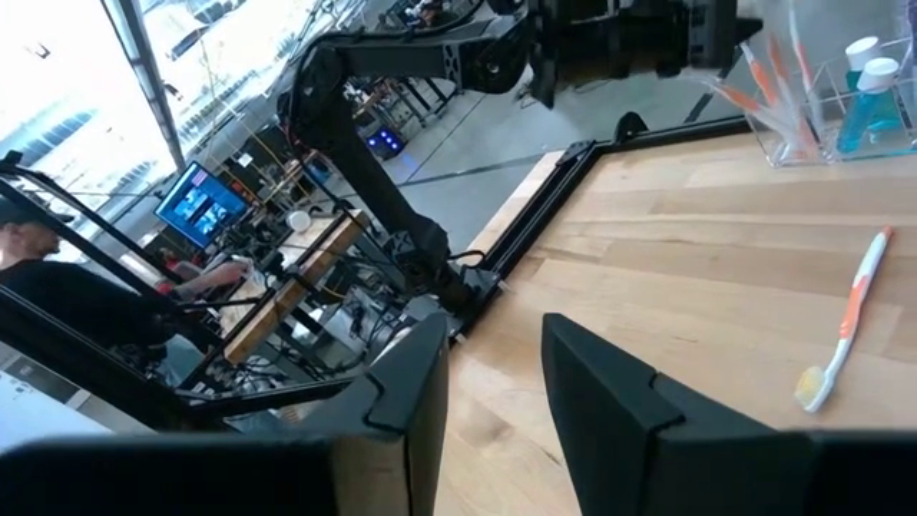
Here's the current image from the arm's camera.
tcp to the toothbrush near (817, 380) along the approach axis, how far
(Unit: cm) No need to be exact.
Around 20cm forward.
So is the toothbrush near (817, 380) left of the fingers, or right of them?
Right, I think.
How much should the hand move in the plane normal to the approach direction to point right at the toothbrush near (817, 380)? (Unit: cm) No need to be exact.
Go 26cm right and 15cm down.
